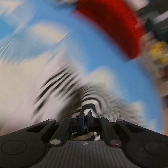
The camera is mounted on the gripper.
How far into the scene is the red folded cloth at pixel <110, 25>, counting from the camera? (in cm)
55.6 cm
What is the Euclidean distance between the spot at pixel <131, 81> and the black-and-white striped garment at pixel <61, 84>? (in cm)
48.3 cm
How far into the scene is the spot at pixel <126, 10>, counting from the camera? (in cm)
47.3 cm
